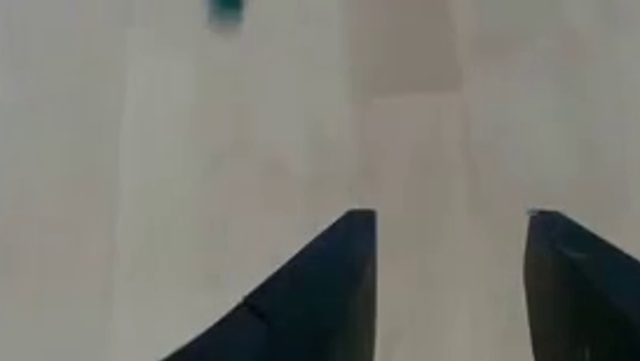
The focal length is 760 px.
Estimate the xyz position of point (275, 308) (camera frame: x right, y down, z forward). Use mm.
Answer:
(-4, 12, 75)

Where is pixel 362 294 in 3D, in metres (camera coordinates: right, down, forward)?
(0.005, 0.012, 0.083)

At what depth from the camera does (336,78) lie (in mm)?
323

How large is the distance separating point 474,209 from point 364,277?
0.714 feet

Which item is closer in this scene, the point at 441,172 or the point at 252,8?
the point at 441,172

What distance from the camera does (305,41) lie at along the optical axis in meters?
0.331

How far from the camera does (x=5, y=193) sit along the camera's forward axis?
0.314 metres

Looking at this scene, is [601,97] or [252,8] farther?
[252,8]

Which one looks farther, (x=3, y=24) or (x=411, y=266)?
(x=3, y=24)

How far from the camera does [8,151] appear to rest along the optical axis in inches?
12.66

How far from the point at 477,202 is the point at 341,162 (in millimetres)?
57

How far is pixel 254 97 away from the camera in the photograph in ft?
1.058

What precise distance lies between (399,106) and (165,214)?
0.340 ft

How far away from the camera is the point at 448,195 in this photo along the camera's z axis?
0.983ft

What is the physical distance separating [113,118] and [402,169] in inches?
4.80

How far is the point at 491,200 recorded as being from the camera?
297 mm

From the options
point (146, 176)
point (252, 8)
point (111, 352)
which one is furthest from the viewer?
point (252, 8)

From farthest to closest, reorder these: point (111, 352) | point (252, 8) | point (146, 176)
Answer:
point (252, 8) → point (146, 176) → point (111, 352)

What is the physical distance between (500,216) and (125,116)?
0.160 m

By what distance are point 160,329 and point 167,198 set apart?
5.1 cm

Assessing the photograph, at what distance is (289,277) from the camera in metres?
0.083

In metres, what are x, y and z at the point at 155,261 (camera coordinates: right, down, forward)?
(-0.062, 0.030, 0.299)

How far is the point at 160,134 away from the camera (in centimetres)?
31.9
